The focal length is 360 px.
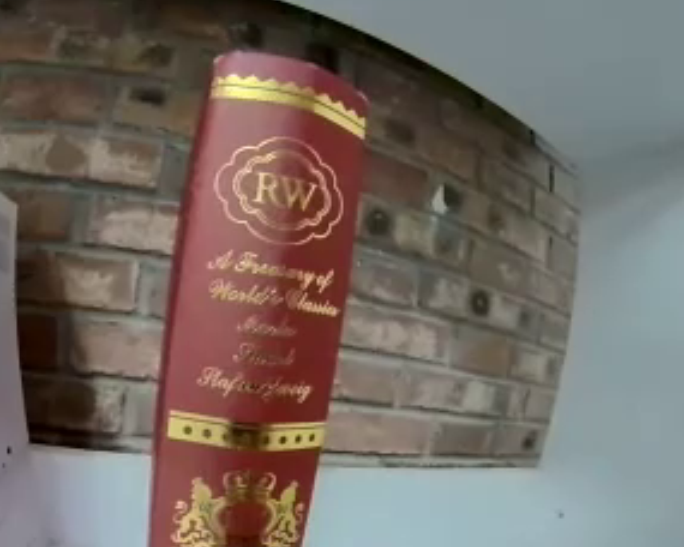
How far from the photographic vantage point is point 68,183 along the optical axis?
0.915 ft

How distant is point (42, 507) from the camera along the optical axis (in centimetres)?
17.0

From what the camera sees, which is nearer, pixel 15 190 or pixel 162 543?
pixel 162 543

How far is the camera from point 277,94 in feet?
0.39

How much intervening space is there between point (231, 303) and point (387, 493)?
32.1 cm

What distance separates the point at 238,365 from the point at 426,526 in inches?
14.43

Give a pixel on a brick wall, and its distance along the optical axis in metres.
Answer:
[430, 305], 0.454 metres

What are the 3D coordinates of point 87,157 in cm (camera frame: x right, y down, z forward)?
(-22.7, -12.3, 29.0)

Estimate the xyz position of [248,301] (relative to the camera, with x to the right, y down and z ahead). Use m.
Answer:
(-0.027, 0.008, 0.103)

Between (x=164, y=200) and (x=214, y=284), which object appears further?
(x=164, y=200)

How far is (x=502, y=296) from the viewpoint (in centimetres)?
51.8

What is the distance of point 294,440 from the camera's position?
0.10 meters

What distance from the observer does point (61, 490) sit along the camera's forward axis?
0.18 m

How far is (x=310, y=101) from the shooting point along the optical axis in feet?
0.40

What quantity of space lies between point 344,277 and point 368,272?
300 millimetres

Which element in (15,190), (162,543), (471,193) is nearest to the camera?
(162,543)

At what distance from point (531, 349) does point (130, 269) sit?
556 mm

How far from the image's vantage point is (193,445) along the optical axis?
92 mm
